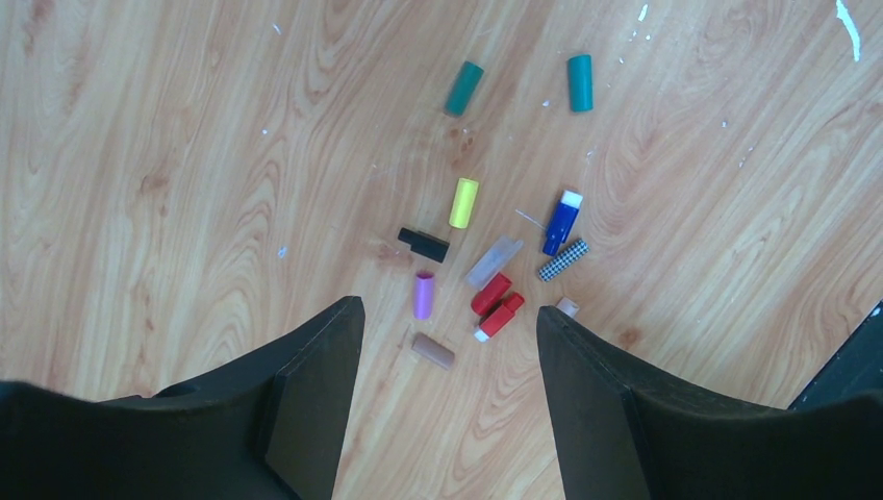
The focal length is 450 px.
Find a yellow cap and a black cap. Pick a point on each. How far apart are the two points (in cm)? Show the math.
Yellow cap: at (468, 186), depth ≈ 28.0 cm
Black cap: at (427, 245), depth ≈ 29.2 cm
Gap across the image ≈ 4.4 cm
Depth gap = 29.2 − 28.0 = 1.2 cm
Total distance = √(gap across the image² + depth gap²) = √(4.4² + 1.2²) = 4.6 cm
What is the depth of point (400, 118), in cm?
28.4
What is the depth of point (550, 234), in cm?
27.9
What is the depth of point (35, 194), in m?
0.337
